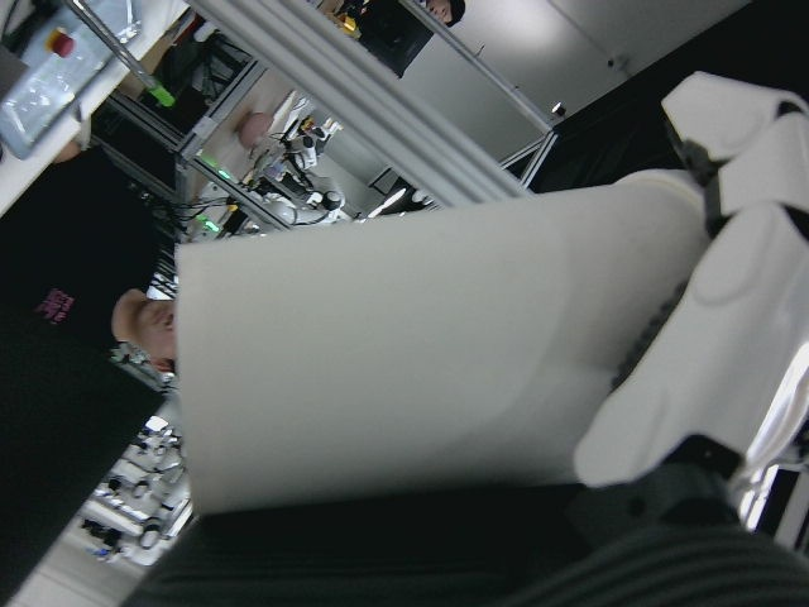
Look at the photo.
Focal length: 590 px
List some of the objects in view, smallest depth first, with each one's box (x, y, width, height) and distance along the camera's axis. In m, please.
aluminum profile frame: [190, 0, 335, 206], 0.505 m
red emergency stop button: [46, 29, 29, 28], 0.746 m
clear plastic container: [0, 0, 140, 158], 0.812 m

